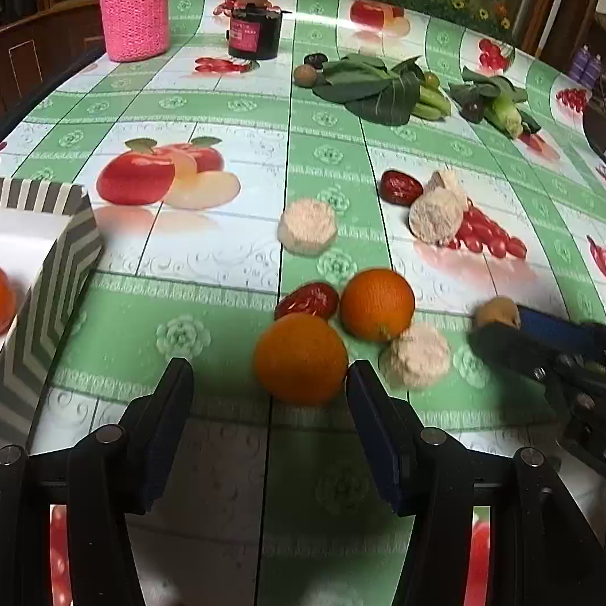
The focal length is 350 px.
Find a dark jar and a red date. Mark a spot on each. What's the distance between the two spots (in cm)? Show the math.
Dark jar: at (253, 30), depth ≈ 30.4 cm
Red date: at (309, 301), depth ≈ 14.3 cm
Offset in the image plane ≈ 27.7 cm
Depth offset = 30.4 - 14.3 = 16.1 cm
Total distance = sqrt(offset in the image plane^2 + depth offset^2) = sqrt(27.7^2 + 16.1^2) = 32.0 cm
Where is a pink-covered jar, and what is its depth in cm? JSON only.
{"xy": [134, 7], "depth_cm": 26.5}
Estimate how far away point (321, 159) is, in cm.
22.6
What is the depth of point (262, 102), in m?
0.27
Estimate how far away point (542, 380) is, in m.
0.11
